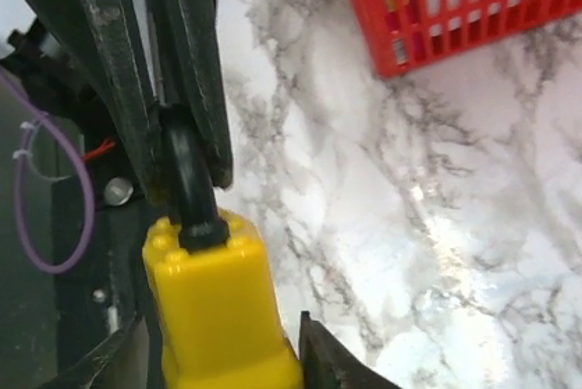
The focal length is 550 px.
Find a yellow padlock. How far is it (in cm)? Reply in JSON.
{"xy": [231, 370], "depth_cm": 10.8}
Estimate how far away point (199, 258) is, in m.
0.10
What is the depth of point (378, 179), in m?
0.45
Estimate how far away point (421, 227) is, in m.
0.42
